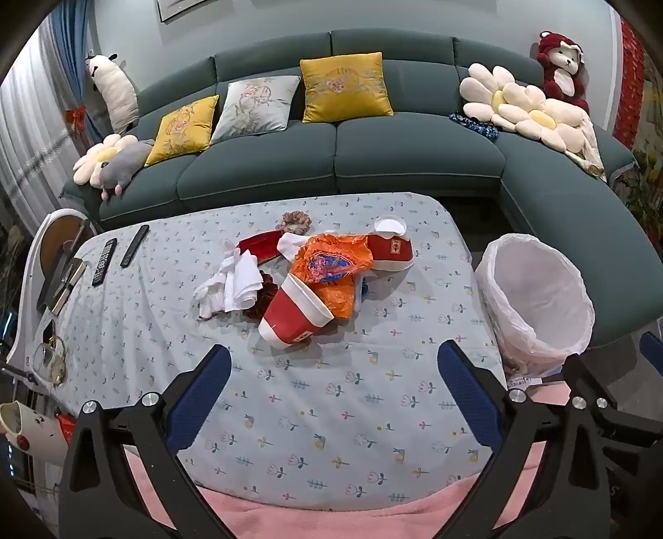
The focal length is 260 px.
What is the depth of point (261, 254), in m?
0.452
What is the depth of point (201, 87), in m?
1.136
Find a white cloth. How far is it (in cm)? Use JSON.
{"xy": [233, 287], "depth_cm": 38.5}
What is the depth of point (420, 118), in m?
0.989
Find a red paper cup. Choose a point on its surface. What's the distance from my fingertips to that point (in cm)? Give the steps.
Where the fingertips would meet: at (332, 335), depth ≈ 13.1 cm
Red paper cup: at (295, 315), depth ≈ 31.8 cm
Forward = object depth - fingertip depth = 31.8 - 13.1 = 18.7 cm
Right of the fingertips ≈ -4.7 cm
Down from the fingertips ≈ 2.4 cm
Distance = √(forward² + right² + down²) = √(18.7² + (-4.7)² + 2.4²) = 19.4 cm
